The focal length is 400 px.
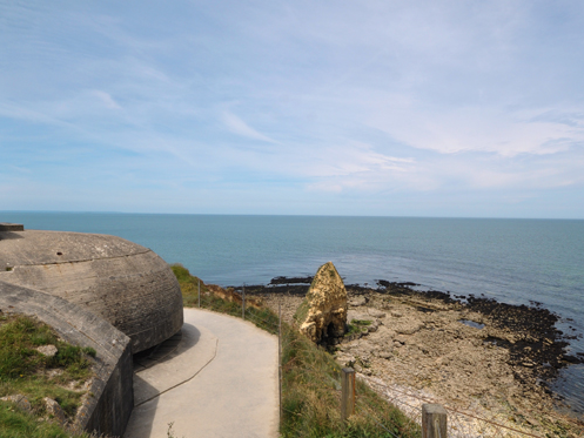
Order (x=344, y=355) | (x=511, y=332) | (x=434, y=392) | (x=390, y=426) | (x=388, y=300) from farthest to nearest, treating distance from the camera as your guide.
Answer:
1. (x=388, y=300)
2. (x=511, y=332)
3. (x=344, y=355)
4. (x=434, y=392)
5. (x=390, y=426)

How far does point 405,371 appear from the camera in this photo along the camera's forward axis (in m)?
18.1

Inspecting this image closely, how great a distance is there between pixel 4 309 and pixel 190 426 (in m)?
4.35

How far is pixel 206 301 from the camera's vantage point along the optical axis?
66.1 feet

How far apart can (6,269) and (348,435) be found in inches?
352

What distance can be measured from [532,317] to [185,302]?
25224 millimetres

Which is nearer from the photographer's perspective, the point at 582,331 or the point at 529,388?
the point at 529,388

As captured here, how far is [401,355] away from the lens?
67.3 feet

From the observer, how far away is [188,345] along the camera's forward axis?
13365 millimetres

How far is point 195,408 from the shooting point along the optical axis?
9.44m

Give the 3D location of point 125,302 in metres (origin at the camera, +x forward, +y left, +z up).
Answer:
(11.15, 4.47, -2.31)

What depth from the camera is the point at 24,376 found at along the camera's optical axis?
686cm

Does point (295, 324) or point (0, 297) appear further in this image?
point (295, 324)

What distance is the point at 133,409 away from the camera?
9.39 metres

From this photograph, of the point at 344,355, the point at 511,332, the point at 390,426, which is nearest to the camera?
the point at 390,426

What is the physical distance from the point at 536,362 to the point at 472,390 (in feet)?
21.2

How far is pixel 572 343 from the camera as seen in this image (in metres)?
22.7

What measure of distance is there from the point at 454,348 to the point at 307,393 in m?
16.4

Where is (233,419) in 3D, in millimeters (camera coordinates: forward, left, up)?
(8898, 1301, -4583)

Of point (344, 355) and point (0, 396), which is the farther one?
point (344, 355)

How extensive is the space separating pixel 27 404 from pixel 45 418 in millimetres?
373

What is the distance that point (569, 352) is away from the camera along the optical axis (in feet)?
69.4

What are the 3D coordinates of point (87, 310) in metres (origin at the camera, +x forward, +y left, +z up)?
(9.52, 4.65, -2.15)
